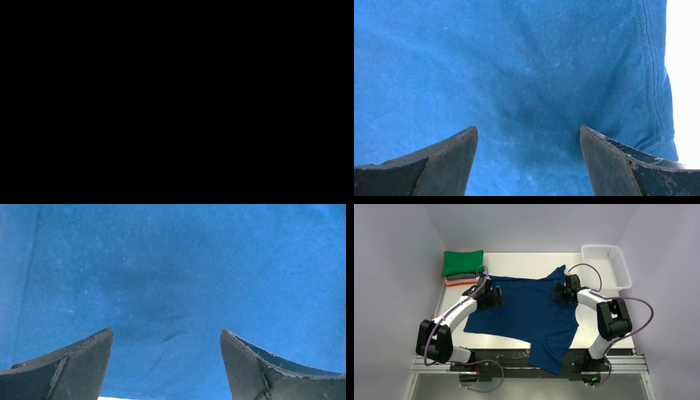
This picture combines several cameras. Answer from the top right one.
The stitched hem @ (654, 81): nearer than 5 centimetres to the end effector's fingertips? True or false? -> False.
